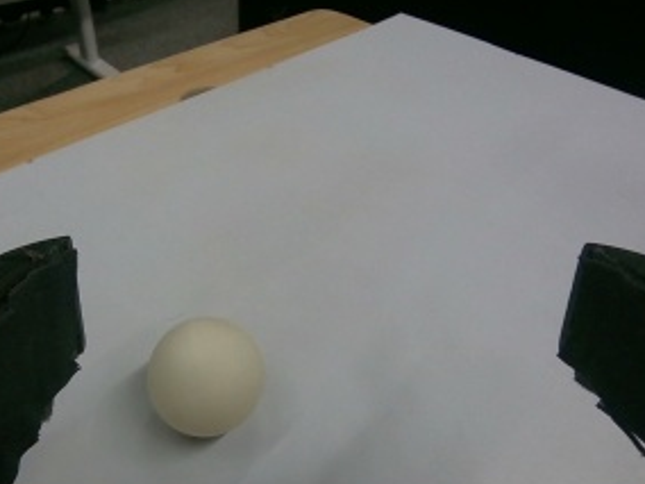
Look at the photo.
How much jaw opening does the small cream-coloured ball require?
39 mm
